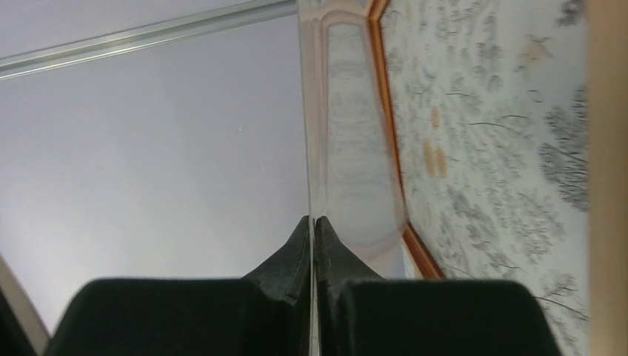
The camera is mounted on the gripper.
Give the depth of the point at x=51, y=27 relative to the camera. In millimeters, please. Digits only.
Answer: 560
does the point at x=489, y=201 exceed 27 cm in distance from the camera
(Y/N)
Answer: N
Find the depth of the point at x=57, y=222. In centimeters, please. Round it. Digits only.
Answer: 70
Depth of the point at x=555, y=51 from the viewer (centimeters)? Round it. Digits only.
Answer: 12
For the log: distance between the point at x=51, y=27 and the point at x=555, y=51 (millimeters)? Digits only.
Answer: 746
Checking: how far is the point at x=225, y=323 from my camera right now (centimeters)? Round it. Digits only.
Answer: 3
